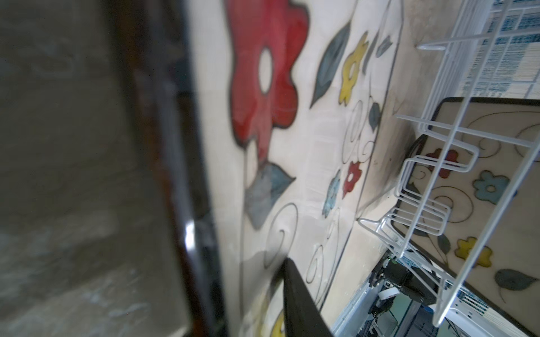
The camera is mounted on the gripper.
The dish rack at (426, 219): how far in front of the fingers, along the direction the hand points?
(a) 7.2 cm
(b) 3.4 cm
(c) 15.6 cm
(d) 1.6 cm
=> (c) 15.6 cm
For alignment with the dish rack, is a rightward move of the end effector required?
(a) No
(b) Yes
=> (b) Yes
